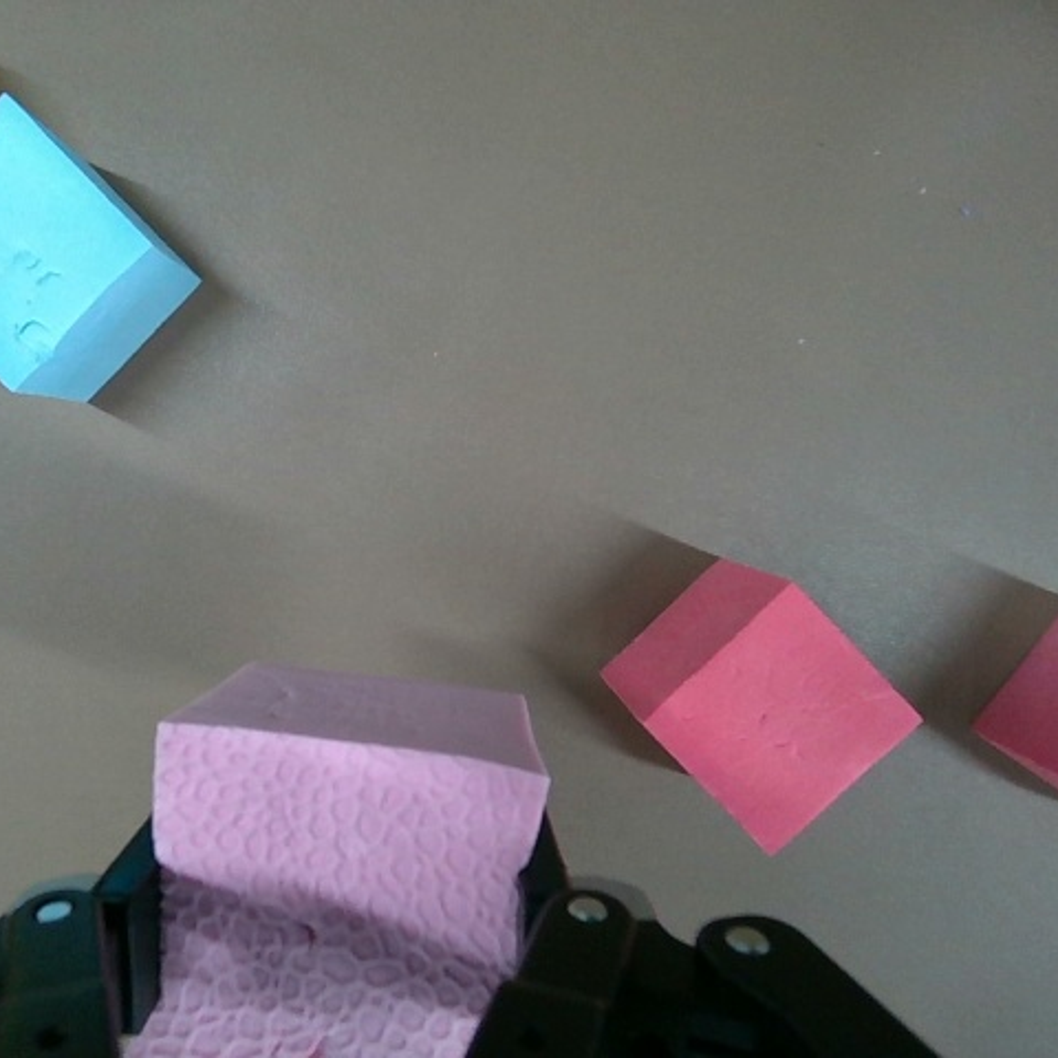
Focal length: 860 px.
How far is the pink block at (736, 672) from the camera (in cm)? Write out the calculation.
Physical size ≈ 7.8 cm
Opposite edges: (673, 606), (845, 786)
Apparent size = √((845 − 673)² + (786 − 606)²) = 249 px
Depth = focal length × physical size / apparent size = 860 × 7.8 / 249 = 26.9 cm
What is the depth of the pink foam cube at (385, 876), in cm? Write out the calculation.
Physical size ≈ 5.2 cm
Opposite edges: (160, 858), (516, 888)
Apparent size = √((516 − 160)² + (888 − 858)²) = 357 px
Depth = focal length × physical size / apparent size = 860 × 5.2 / 357 = 12.5 cm
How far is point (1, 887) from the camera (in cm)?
32.8
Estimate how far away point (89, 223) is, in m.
0.244
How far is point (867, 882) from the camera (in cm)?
32.2
